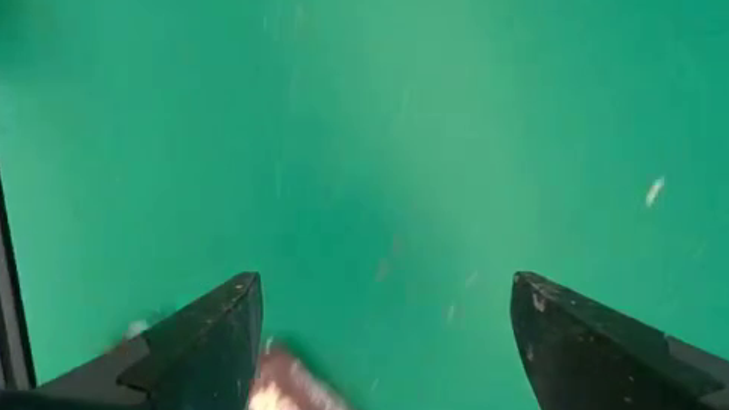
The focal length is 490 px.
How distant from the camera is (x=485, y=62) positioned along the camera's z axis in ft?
0.876

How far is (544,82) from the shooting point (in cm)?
26.7

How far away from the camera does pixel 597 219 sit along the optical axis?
266 millimetres

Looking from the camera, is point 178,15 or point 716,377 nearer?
point 716,377

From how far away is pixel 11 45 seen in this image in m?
0.266

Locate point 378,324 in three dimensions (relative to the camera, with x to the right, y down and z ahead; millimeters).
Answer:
(7, 65, 265)

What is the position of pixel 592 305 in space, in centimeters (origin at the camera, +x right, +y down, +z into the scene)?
(4.0, 1.8, 8.7)

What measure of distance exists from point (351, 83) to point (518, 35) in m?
0.094

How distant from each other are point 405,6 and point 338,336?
183mm

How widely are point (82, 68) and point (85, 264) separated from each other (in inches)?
4.32

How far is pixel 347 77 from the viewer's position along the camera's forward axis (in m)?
0.267

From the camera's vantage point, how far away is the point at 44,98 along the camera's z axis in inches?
10.46

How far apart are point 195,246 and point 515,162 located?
18.1cm

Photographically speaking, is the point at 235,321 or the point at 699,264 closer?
the point at 235,321

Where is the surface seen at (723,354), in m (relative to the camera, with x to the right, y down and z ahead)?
(0.191, 0.080, 0.265)

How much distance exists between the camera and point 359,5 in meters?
0.267

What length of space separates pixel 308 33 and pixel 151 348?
230 millimetres

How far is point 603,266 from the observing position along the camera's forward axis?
26.6cm

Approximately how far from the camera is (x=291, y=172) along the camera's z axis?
0.873ft
